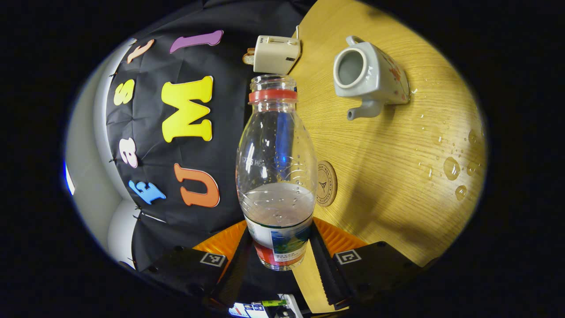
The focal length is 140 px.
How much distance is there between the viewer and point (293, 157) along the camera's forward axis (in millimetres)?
86

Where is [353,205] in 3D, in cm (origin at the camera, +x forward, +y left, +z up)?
(17.8, -10.5, -7.1)

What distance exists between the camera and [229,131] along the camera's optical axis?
57.7 cm

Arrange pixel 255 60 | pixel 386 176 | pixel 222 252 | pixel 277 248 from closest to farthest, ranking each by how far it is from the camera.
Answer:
pixel 222 252 < pixel 277 248 < pixel 386 176 < pixel 255 60

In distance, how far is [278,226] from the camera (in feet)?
0.299

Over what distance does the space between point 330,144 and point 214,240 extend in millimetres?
245

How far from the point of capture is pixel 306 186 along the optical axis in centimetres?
9.2

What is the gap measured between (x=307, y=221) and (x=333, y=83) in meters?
0.275

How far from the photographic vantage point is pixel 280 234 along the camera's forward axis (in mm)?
94

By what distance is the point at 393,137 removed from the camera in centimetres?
11.5

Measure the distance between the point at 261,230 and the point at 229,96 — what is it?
0.608 metres

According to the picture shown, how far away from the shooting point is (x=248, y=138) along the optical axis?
8.7cm

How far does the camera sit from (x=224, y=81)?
488mm

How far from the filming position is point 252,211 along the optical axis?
0.092 metres

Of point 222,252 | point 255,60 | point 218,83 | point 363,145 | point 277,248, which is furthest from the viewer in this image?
point 218,83

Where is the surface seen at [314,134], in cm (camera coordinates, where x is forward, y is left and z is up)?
(31.8, -7.8, 7.5)

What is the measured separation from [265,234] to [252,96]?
11.6 cm

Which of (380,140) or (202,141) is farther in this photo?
(202,141)

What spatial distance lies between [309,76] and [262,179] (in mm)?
373

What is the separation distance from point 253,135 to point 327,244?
0.104 meters

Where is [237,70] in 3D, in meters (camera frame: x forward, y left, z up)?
(0.479, 0.193, 0.460)

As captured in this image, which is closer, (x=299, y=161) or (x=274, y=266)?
(x=299, y=161)

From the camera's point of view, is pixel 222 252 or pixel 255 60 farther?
pixel 255 60
